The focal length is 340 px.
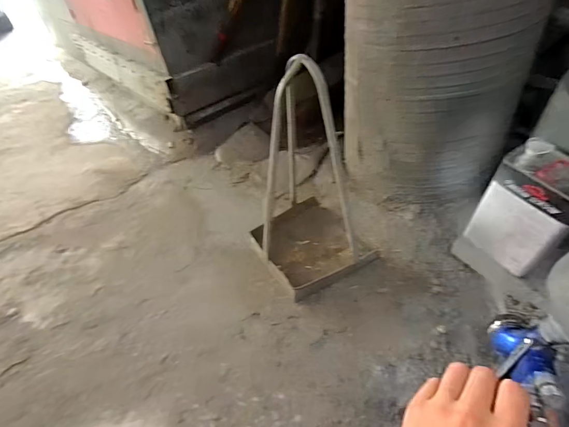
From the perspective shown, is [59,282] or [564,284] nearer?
[564,284]

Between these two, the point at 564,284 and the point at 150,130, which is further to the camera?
the point at 150,130

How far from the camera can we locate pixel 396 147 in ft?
3.04

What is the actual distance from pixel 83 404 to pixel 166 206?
0.68 metres

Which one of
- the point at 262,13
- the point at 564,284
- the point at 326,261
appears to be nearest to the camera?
the point at 564,284

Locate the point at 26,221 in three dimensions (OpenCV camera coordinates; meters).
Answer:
(-0.949, 0.030, 1.250)

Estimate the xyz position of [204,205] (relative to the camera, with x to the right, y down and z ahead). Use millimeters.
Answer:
(-286, -29, 1224)

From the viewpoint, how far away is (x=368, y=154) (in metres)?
1.00

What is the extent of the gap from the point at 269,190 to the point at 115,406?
1.920ft

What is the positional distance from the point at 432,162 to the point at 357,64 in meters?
0.33

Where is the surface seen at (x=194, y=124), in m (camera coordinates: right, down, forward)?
(-0.397, -0.390, 1.494)

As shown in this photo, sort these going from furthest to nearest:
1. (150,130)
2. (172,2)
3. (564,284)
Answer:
(150,130) → (172,2) → (564,284)

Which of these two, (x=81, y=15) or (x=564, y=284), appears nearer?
(x=564, y=284)

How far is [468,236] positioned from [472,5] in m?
0.50

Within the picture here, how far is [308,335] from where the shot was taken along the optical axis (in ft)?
2.64

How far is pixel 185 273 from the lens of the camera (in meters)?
0.99

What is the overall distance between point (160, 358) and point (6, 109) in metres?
1.89

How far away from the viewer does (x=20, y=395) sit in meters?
0.76

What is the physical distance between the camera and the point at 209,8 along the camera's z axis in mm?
1287

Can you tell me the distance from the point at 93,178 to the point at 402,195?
1232 mm

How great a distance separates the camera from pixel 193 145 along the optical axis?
1462 millimetres

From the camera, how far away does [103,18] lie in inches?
59.49

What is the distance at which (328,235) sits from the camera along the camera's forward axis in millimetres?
1061
